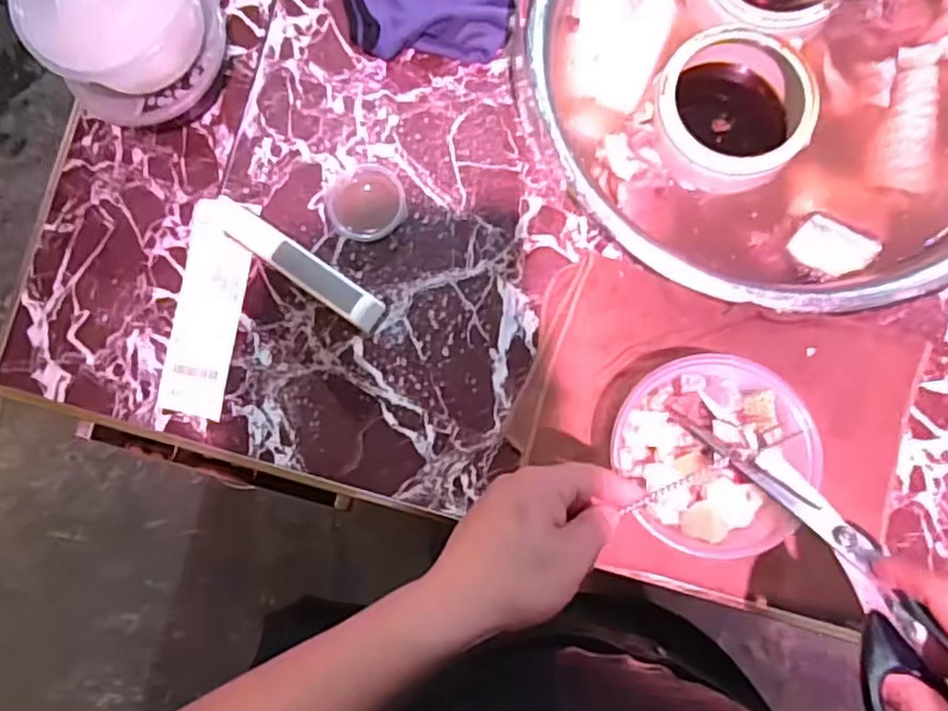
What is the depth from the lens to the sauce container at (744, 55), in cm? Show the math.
Edges: (737, 24), (737, 192)
Physical span across the view ≈ 14.0 cm
Apparent span = 192 - 24 = 168 px
Focal length ≈ 690 px
Depth = focal length · physical span / apparent span = 690 · 14.0 / 168 = 57.5 cm
